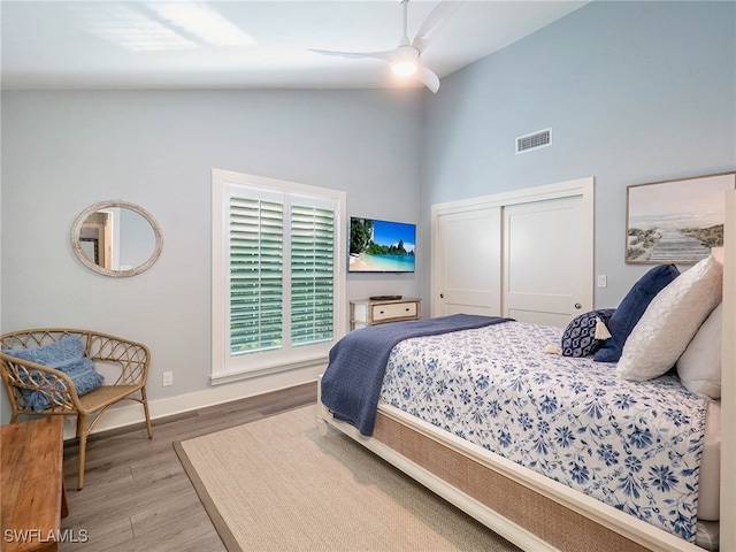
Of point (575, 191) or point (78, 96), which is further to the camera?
point (575, 191)

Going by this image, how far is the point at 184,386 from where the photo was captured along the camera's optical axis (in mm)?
3062

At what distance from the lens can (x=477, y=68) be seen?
4168mm

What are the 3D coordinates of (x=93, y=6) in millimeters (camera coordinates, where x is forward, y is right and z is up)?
(1717, -1335, 1312)

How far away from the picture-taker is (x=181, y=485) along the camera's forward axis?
6.67 feet

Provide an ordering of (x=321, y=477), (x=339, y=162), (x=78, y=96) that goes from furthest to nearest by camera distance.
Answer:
(x=339, y=162), (x=78, y=96), (x=321, y=477)

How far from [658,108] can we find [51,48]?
4.21m

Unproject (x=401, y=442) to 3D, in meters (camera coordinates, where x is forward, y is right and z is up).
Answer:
(1.99, 0.19, -0.94)

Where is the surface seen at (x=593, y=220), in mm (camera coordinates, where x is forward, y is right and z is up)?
(3244, 2078, 513)

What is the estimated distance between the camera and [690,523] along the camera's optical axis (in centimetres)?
106

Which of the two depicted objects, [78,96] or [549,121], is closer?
[78,96]

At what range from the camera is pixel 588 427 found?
4.17 ft

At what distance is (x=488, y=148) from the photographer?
4082 millimetres

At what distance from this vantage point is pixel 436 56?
395 centimetres

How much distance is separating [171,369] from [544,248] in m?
3.73

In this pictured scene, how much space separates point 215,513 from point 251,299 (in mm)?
1938

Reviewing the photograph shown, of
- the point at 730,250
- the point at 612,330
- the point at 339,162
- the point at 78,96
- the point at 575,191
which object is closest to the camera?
the point at 730,250

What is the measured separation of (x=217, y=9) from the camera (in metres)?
2.01

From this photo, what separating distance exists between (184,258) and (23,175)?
3.68 feet

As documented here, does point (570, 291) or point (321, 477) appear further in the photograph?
point (570, 291)

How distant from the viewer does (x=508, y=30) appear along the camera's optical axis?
3562 millimetres

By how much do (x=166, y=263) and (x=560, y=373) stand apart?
2.93 meters

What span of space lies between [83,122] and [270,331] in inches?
88.3
